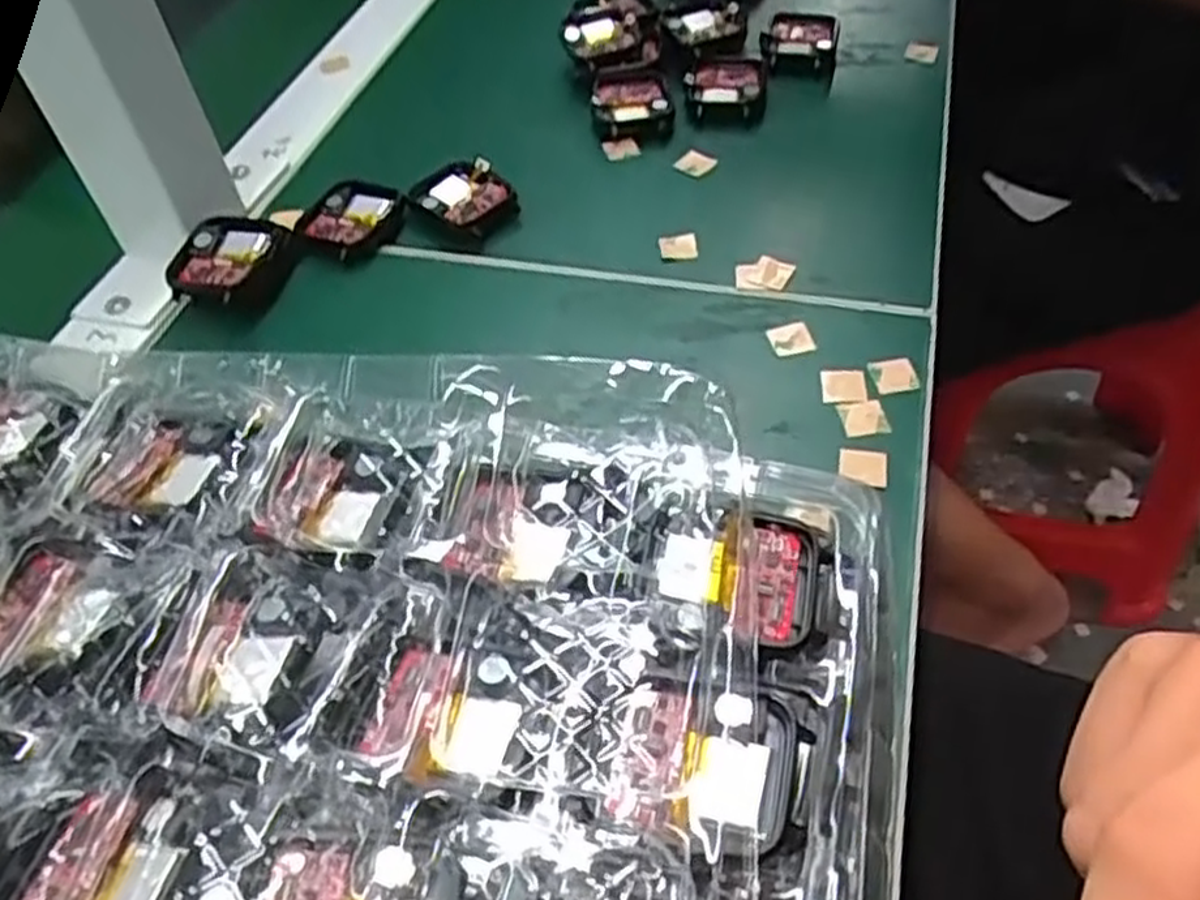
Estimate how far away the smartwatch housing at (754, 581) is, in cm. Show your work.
Edge pixels: (658, 581), (830, 581)
Actual size ≈ 4.2 cm
Size in the image = 830 - 658 = 172 px
Focal length ≈ 940 px
Distance from the camera = focal length · actual size / size in the image = 940 · 4.2 / 172 = 23.0 cm
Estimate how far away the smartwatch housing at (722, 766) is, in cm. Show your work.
Edge pixels: (624, 741), (799, 793)
Actual size ≈ 4.0 cm
Size in the image = √((799 - 624)² + (793 - 741)²) = 183 px
Distance from the camera = focal length · actual size / size in the image = 940 · 4.0 / 183 = 20.5 cm
